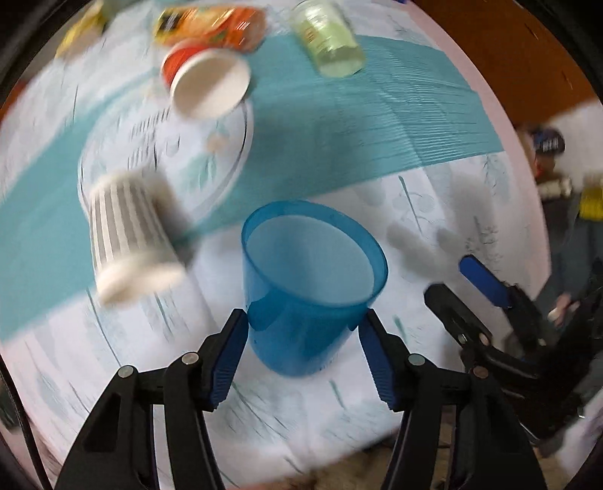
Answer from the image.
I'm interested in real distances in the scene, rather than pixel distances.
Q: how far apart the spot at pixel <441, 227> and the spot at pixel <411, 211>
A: 1.8 inches
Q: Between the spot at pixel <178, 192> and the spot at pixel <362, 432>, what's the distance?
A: 12.1 inches
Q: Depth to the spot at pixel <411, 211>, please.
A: 8.3 inches
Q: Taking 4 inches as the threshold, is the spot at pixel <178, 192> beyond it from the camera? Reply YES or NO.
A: YES
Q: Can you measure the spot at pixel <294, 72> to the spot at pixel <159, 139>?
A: 6.1 inches
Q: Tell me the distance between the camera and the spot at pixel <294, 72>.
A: 7.6 inches
